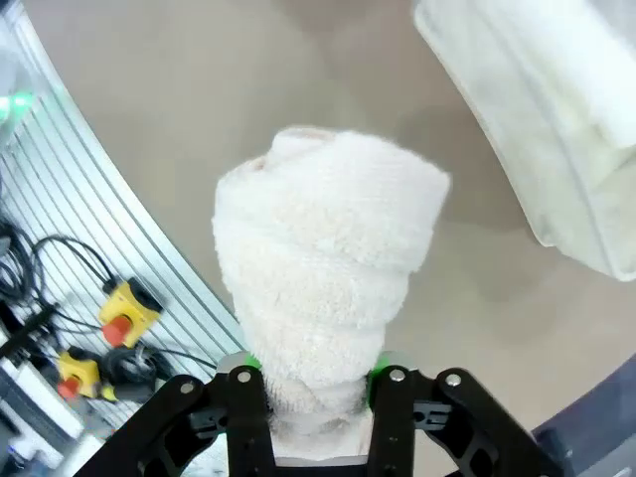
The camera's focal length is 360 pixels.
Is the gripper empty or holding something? Holding something
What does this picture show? A black robotic gripper is holding a bunched white cloth above a plain beige surface.
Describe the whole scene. A black gripper at the bottom of the view grasps a fluffy white cloth over a beige surface. More white fabric lies at the upper right. On the left, a ridged metal surface holds black cables and two yellow boxes with red buttons.
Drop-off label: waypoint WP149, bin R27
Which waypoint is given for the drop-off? The drop-off waypoint is WP149.
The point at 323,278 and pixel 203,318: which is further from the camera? pixel 203,318
